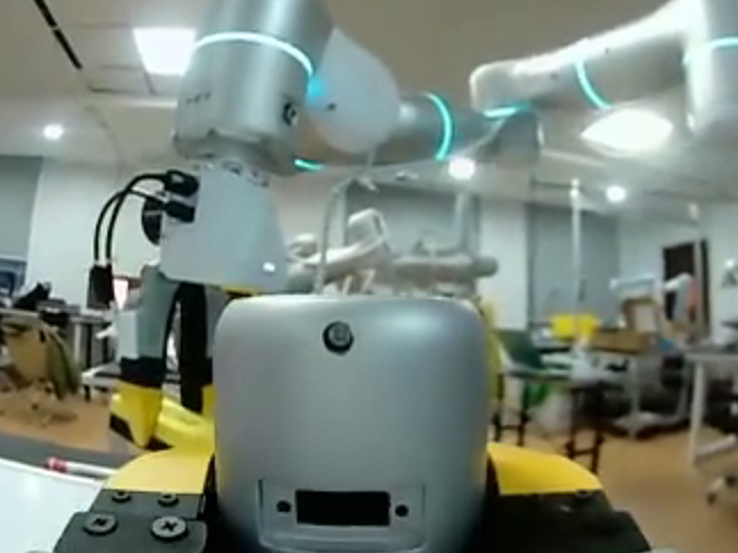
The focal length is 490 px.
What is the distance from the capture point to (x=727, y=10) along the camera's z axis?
0.33 meters

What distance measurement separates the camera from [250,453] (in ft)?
0.25

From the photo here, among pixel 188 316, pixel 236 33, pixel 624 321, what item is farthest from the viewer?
pixel 624 321

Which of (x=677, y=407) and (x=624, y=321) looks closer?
(x=677, y=407)

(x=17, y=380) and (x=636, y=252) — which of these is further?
(x=636, y=252)

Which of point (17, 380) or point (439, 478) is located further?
point (17, 380)

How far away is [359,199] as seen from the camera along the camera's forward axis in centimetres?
469.8

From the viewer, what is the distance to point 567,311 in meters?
4.49

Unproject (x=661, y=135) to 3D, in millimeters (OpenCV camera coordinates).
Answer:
(2569, -1181, 3552)

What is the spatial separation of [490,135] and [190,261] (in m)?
0.48

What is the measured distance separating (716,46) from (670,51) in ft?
0.20

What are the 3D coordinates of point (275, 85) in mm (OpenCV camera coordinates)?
(-66, -133, 317)

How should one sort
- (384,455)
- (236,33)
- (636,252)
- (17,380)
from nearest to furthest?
(384,455)
(236,33)
(17,380)
(636,252)

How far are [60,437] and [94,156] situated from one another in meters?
3.13

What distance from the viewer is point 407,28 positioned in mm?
2618

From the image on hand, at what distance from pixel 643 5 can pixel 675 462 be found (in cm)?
279.9

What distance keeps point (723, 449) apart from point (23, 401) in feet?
17.56

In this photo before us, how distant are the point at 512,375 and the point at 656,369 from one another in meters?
2.40

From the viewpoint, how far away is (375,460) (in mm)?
72

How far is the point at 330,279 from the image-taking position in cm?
146.2

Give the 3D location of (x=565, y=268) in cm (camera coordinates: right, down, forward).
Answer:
(194.8, -5.8, 453.7)

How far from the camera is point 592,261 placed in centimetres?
451.4

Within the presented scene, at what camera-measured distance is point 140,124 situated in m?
3.80
